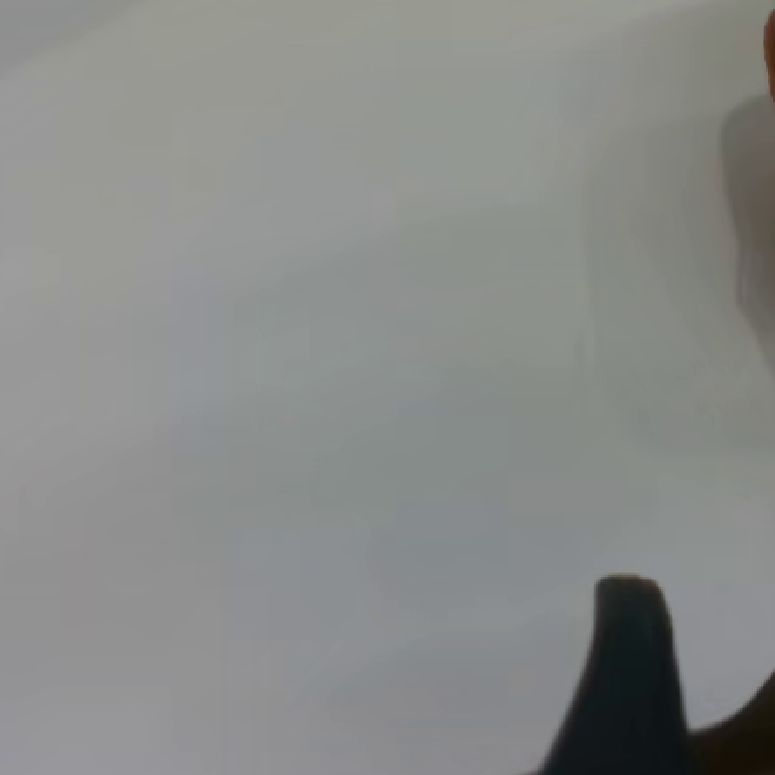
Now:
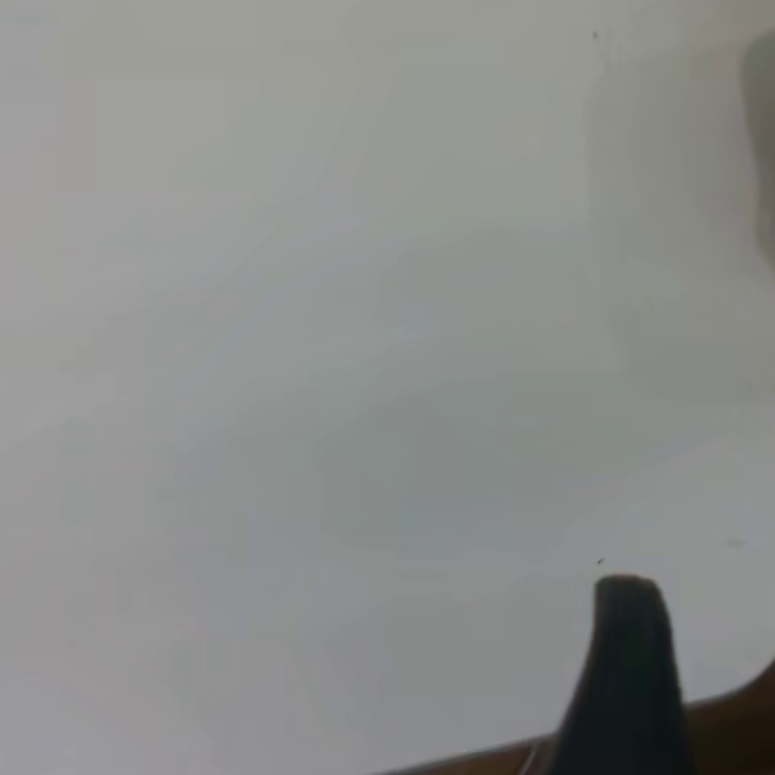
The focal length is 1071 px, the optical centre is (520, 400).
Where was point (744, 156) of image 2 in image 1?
[724, 223]
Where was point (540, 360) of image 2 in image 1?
[542, 419]
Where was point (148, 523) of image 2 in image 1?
[192, 578]
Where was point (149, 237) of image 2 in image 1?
[183, 312]
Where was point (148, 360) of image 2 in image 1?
[186, 427]
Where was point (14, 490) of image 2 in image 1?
[71, 551]
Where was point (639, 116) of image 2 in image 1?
[627, 187]
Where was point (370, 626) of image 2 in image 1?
[395, 669]
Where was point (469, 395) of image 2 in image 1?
[478, 453]
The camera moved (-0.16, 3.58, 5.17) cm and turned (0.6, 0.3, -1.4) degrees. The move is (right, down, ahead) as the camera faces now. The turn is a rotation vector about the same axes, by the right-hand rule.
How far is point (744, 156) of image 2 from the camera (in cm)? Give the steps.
Same point in image 1: (724, 223)
Lens distortion: small
Without the rotation = (724, 223) rotated by (-0.6, -0.3, 1.4) degrees = (722, 240)
Disparity in y = 240 - 156 = 84 px
Pixels from centre = 240 - 400 = -160 px
Depth = (focal length * move down - pixels from centre * move ahead) / disparity = (1071 * 3.58 - (-160) * 5.17) / 84 = (3834.18 - (-827.2)) / 84 = 4661.38 / 84 = 55.5 cm
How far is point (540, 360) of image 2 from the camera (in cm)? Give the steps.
Same point in image 1: (542, 419)
Lens distortion: small
Without the rotation = (542, 419) rotated by (-0.6, -0.3, 1.4) degrees = (536, 431)
Disparity in y = 431 - 360 = 71 px
Pixels from centre = 431 - 400 = 31 px
Depth = (focal length * move down - pixels from centre * move ahead) / disparity = (1071 * 3.58 - 31 * 5.17) / 71 = (3834.18 - 160.27) / 71 = 3673.91 / 71 = 51.7 cm
